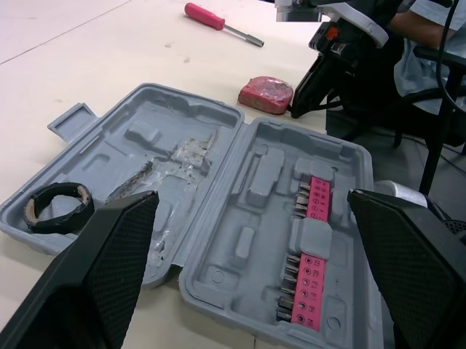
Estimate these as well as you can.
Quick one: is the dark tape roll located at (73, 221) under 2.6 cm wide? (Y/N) N
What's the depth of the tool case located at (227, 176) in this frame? approximately 23.5 cm
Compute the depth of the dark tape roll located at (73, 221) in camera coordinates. approximately 18.9 cm
